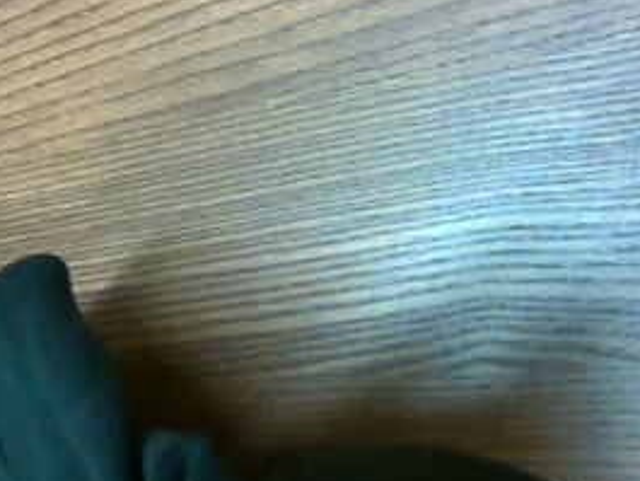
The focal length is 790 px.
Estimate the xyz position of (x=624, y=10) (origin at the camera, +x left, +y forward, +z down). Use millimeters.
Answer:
(-83, 244, -64)

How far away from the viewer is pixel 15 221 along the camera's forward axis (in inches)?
11.33

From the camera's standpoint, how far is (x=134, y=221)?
0.28 metres

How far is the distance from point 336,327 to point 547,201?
7.1 cm

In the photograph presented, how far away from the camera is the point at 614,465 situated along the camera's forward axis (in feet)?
0.75

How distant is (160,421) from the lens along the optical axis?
263mm

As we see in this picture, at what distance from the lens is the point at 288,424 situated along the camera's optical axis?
0.25 metres

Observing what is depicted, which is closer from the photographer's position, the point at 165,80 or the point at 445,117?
the point at 445,117

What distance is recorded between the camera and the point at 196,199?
27.0 centimetres

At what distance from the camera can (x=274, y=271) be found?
0.853 feet

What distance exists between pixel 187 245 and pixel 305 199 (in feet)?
0.14

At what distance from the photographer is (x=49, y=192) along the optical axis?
285 millimetres

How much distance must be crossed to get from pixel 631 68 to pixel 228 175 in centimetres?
12.2

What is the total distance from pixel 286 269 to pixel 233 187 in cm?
3.4

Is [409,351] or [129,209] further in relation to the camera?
[129,209]

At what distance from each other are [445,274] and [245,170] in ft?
0.24

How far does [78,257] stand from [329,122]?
0.336 ft

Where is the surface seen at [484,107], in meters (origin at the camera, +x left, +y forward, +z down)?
(-0.047, 0.250, -0.039)

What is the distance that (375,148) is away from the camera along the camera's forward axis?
0.26 m

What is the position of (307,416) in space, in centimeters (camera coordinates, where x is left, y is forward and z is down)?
(0.4, 25.2, 5.7)

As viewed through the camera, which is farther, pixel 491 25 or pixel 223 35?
pixel 223 35
